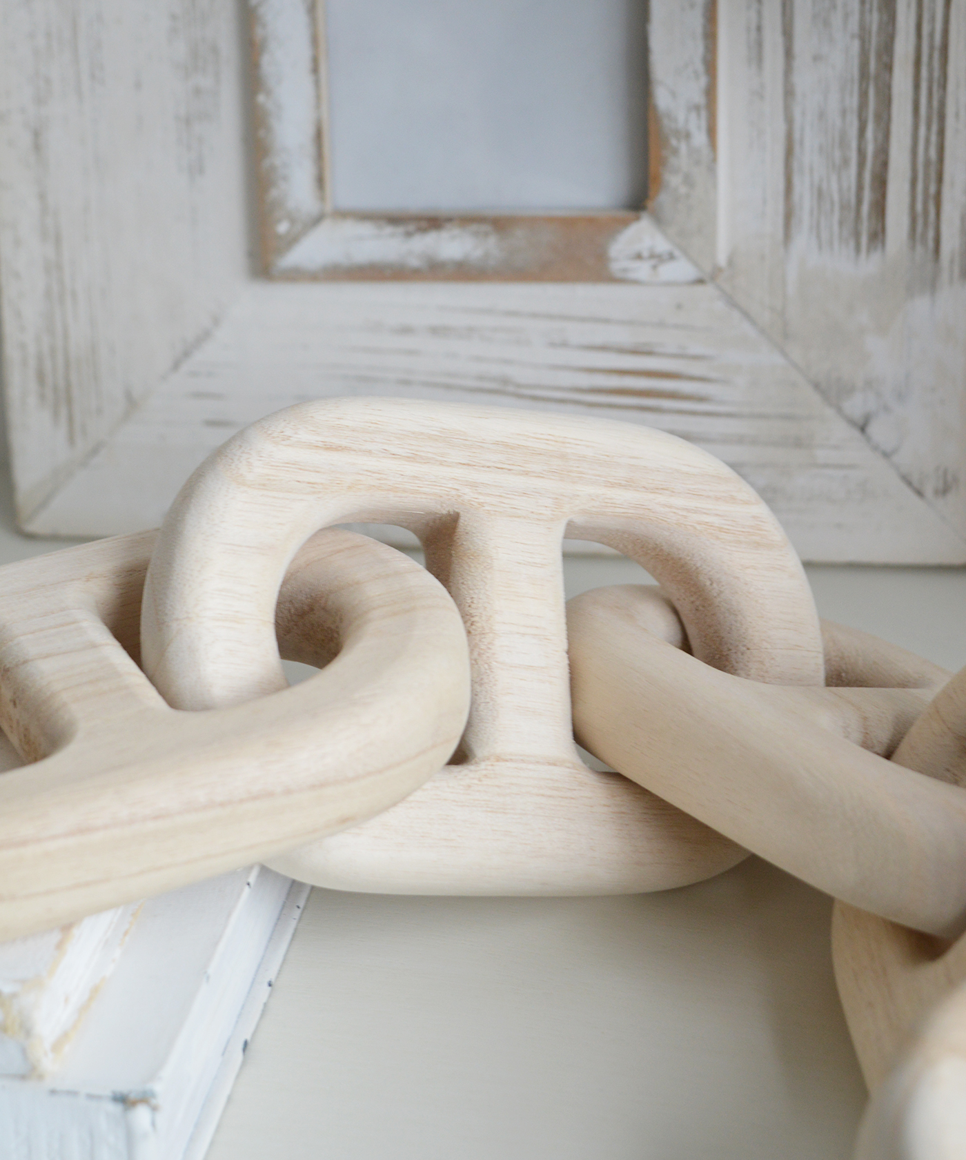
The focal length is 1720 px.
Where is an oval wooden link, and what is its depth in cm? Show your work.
Position in the image: (504, 608)
Opposite edges: (170, 515), (820, 682)
Size in the image = √((820 − 170)² + (682 − 515)²) = 671 px
True size ≈ 13.6 cm
Depth = focal length × true size / size in the image = 1720 × 13.6 / 671 = 34.9 cm
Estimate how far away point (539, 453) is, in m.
0.357
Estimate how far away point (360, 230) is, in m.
0.488
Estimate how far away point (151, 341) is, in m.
0.509
